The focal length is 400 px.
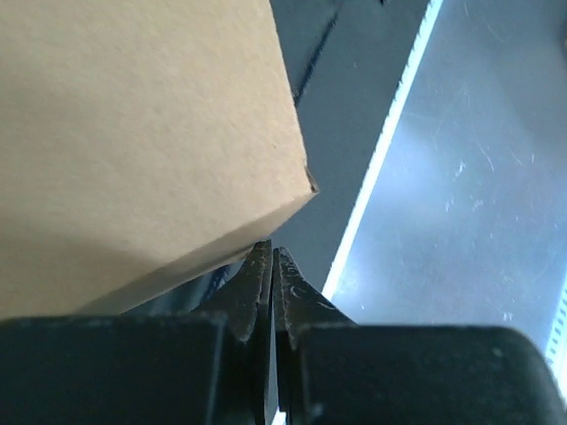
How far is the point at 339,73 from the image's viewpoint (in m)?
0.197

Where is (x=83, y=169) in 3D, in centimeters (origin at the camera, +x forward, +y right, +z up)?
(10.0, -5.1, 1.1)

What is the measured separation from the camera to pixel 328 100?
0.637ft

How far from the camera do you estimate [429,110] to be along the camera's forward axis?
247 millimetres

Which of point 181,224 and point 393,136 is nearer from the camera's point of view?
point 181,224

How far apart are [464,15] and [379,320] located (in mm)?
205

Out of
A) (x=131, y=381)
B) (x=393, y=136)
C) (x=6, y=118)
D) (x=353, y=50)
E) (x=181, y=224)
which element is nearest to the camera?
(x=131, y=381)

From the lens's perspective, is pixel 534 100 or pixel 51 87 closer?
pixel 51 87

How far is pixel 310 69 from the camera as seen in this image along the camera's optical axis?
186 mm

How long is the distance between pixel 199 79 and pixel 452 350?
0.330ft

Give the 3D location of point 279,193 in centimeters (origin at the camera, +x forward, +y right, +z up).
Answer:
(13.3, -0.1, 0.6)

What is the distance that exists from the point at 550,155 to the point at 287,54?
315 millimetres

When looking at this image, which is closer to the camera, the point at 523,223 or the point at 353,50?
the point at 353,50

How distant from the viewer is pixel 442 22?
0.246 m

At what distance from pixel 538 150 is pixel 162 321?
1.320 feet

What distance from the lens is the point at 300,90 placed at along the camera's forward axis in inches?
7.23

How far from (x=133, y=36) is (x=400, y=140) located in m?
0.168

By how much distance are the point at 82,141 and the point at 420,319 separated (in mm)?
234

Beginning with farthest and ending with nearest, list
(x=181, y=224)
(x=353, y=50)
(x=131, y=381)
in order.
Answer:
(x=353, y=50) > (x=181, y=224) > (x=131, y=381)

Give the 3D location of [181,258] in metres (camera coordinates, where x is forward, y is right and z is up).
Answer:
(0.120, -0.031, -0.014)

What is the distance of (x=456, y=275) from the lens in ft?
0.942

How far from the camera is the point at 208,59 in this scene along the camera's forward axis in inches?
4.48

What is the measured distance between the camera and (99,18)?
97 millimetres
